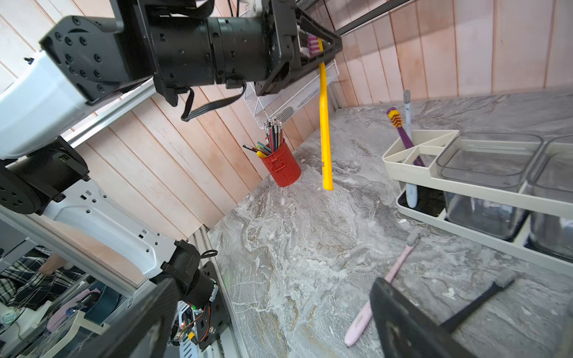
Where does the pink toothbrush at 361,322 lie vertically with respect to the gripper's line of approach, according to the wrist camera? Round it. down by 0.20 m
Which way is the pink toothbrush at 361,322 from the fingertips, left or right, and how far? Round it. right by 0.12 m
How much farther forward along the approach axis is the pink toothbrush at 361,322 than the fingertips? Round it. 0.10 m
